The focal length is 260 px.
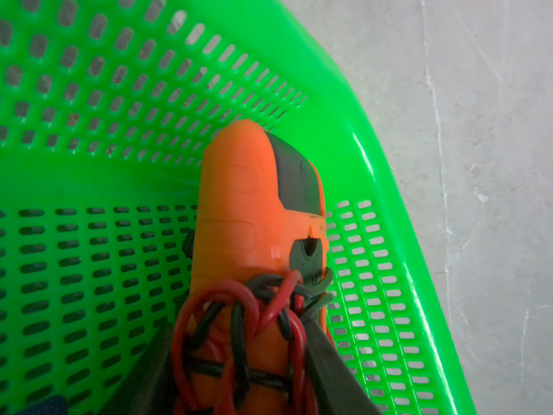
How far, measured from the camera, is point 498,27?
17.4 centimetres

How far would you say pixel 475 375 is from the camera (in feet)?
1.035

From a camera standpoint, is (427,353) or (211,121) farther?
(427,353)

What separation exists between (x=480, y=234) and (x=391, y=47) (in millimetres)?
159

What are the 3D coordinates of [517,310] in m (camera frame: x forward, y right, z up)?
(0.263, 0.204, -0.082)

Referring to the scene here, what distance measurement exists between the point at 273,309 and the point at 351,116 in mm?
120

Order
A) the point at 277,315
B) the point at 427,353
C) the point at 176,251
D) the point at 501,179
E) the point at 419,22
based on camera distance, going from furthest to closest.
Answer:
the point at 501,179, the point at 419,22, the point at 427,353, the point at 176,251, the point at 277,315

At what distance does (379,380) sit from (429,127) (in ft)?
0.548

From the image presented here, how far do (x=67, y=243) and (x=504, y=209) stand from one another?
286mm

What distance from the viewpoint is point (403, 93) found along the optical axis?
20.4cm

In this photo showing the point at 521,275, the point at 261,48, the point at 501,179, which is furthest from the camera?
the point at 521,275

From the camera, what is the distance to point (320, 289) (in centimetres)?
9.3

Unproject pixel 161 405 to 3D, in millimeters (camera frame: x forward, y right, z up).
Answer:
(61, -28, -44)

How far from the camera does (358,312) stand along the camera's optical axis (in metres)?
0.175

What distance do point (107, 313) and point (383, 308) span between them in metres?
0.149

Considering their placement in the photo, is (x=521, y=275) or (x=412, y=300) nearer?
(x=412, y=300)

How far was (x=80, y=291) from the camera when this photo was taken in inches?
3.70

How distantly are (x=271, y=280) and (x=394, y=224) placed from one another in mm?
116

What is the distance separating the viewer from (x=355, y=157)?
16.6 cm

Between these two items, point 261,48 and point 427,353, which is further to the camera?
point 427,353

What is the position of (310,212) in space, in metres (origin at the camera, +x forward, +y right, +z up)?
(0.104, 0.012, -0.001)

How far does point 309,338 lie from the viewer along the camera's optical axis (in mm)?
78

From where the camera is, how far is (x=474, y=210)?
0.231 m
